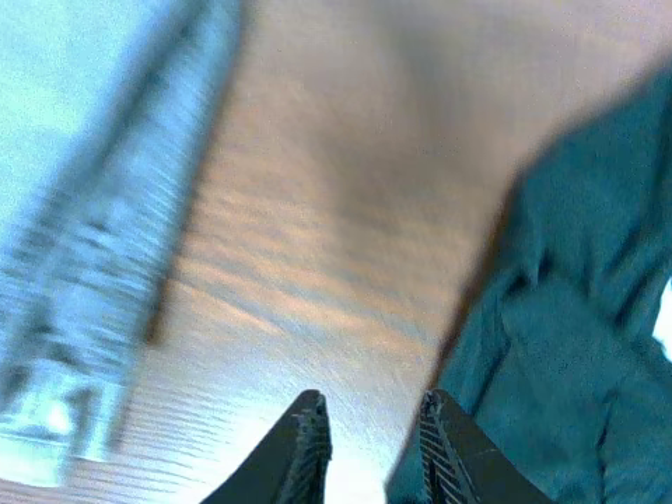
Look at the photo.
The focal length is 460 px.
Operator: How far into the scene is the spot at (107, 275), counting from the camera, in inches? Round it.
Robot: I'd estimate 9 in.
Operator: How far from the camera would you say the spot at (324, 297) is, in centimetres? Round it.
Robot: The depth is 25 cm.
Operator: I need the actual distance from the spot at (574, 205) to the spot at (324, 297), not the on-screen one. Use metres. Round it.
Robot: Straight line: 0.15 m.
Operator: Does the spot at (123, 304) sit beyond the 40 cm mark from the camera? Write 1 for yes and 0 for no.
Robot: 0
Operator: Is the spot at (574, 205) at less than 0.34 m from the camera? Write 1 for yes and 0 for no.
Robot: 1
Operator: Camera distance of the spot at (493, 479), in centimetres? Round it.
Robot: Its depth is about 6 cm.
